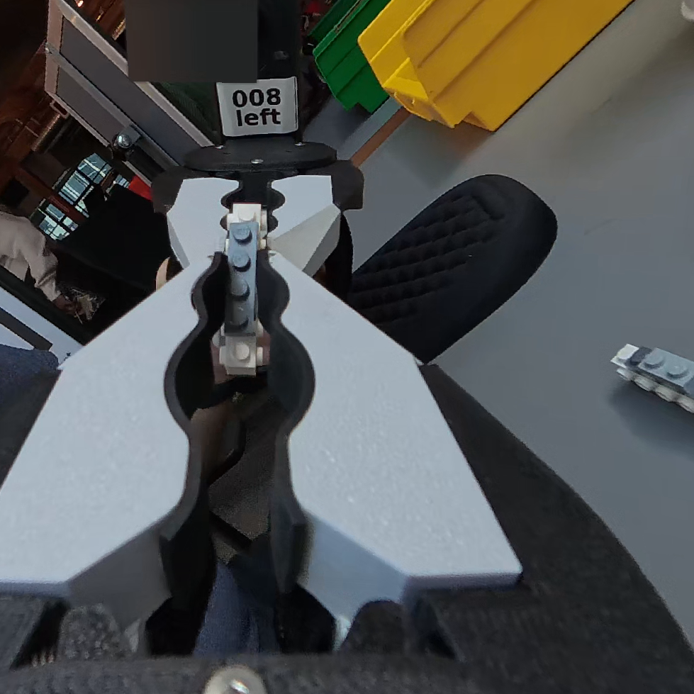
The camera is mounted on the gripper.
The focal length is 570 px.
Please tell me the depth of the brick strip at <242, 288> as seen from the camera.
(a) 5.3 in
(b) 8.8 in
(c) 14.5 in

(a)

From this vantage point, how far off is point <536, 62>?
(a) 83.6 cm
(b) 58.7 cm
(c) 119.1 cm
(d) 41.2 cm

(d)

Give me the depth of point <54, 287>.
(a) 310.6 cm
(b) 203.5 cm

(b)

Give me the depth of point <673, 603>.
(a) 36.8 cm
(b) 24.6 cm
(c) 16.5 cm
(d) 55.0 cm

(c)

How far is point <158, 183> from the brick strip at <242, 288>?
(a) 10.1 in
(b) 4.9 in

(b)

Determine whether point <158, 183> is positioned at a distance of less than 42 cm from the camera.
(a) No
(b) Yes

(b)

